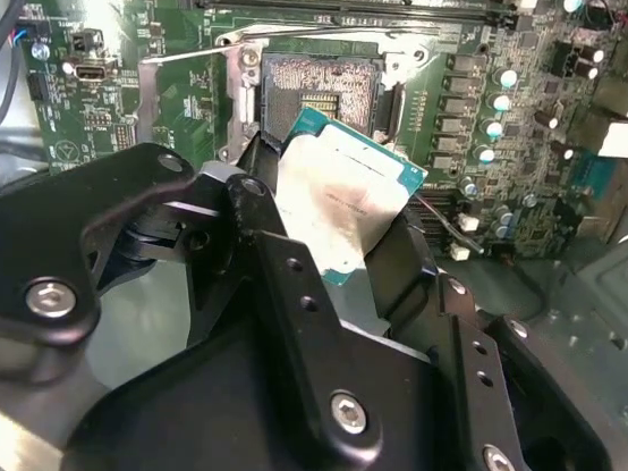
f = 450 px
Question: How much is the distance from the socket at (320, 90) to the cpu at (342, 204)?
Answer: 9.8 centimetres

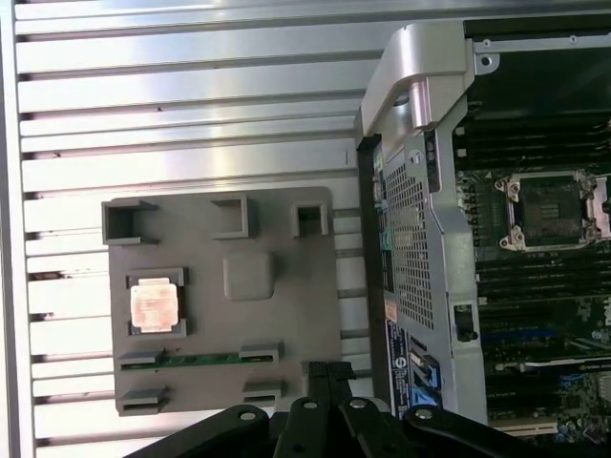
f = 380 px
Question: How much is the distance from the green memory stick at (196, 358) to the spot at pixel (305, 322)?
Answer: 10.9 centimetres

